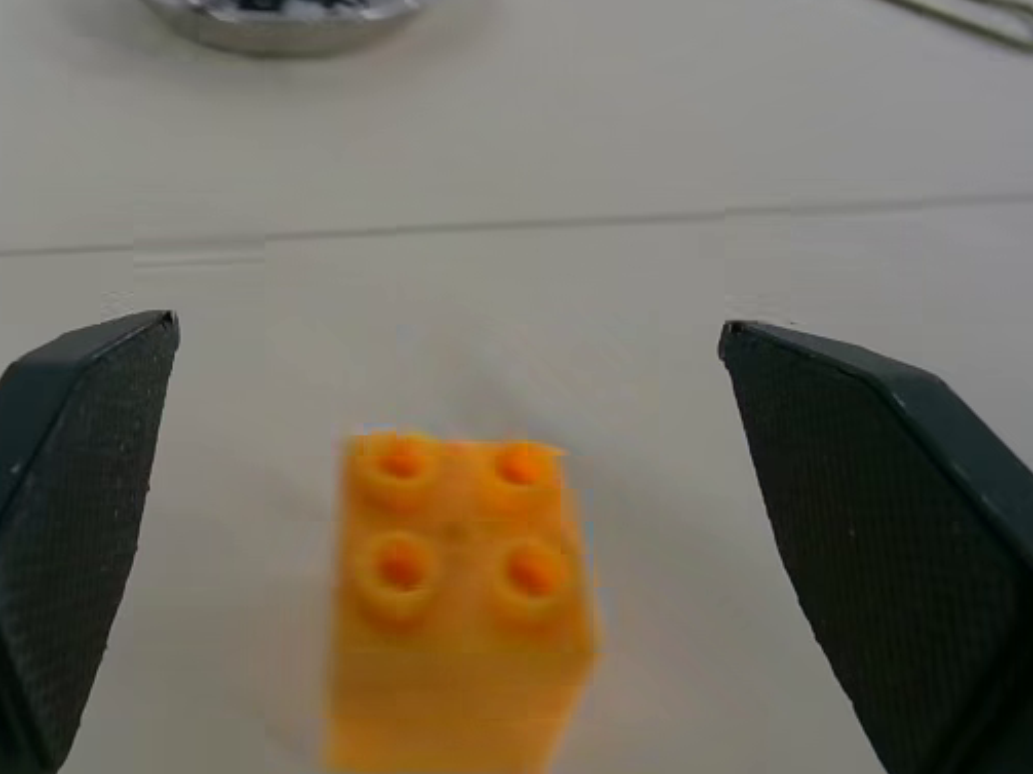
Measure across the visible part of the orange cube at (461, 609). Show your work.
True size ≈ 3.5 cm
Edges: (336, 600), (594, 619)
Apparent size = sqrt((594 - 336)^2 + (619 - 600)^2) = 259 px
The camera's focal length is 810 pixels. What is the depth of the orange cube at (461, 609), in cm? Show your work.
Distance from the camera = focal length * true size / apparent size = 810 * 3.5 / 259 = 10.9 cm
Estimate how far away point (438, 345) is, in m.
0.19
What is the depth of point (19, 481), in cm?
6.2
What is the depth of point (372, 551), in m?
0.11
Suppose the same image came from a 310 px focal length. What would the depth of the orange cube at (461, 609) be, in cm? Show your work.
Distance from the camera = focal length * true size / apparent size = 310 * 3.5 / 259 = 4.2 cm
